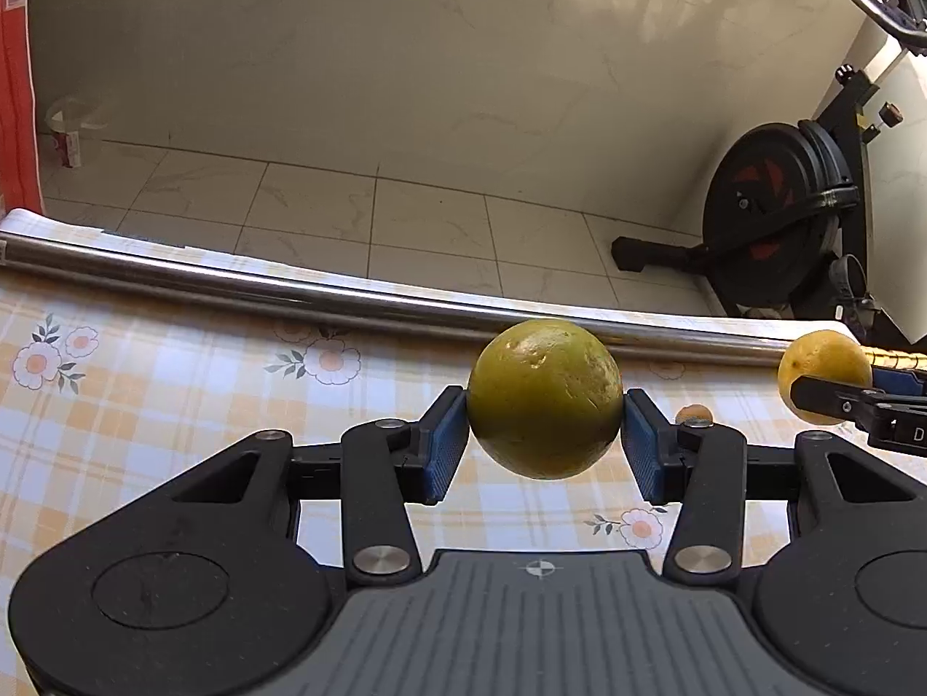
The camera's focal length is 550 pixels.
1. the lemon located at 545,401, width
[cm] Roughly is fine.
4 centimetres.
